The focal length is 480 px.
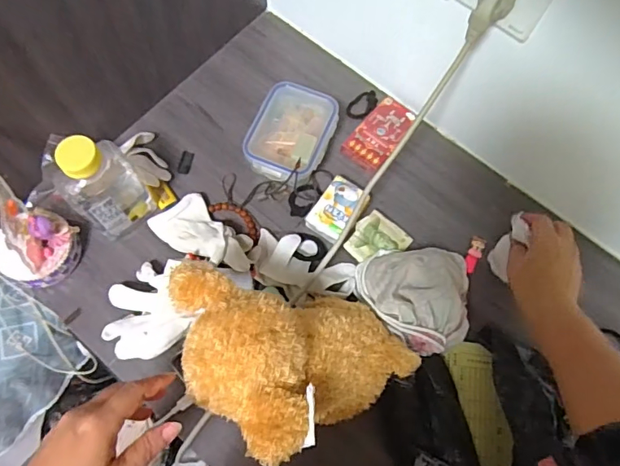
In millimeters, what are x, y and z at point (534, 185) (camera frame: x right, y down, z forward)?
(299, -63, 642)

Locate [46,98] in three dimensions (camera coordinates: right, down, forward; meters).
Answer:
(-0.284, -0.145, 0.522)

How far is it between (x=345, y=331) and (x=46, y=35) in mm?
410

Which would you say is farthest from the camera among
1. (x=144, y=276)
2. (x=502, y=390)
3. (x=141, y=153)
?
(x=141, y=153)

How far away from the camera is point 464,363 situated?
56.0 cm

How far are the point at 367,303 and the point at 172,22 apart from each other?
421mm

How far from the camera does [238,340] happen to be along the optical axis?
14.76 inches

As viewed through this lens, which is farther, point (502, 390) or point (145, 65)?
point (145, 65)

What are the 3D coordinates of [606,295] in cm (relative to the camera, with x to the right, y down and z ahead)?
(37.5, 7.9, 61.1)

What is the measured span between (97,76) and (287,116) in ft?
0.759

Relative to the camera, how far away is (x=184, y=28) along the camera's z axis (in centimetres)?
63.4

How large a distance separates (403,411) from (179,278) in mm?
292

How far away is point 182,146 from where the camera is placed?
0.660 metres

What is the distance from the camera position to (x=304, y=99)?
64.0 cm

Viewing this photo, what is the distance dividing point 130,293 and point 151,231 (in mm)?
85

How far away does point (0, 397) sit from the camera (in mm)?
858

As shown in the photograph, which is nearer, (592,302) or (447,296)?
(447,296)

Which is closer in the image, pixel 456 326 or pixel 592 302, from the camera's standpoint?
pixel 456 326

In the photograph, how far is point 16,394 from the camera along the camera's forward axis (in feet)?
2.923

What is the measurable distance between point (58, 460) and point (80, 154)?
0.288 meters

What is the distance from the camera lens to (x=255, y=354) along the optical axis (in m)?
0.373

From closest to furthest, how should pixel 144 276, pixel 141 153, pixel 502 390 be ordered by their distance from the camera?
1. pixel 502 390
2. pixel 144 276
3. pixel 141 153

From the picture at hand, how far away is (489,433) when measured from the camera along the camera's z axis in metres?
0.529
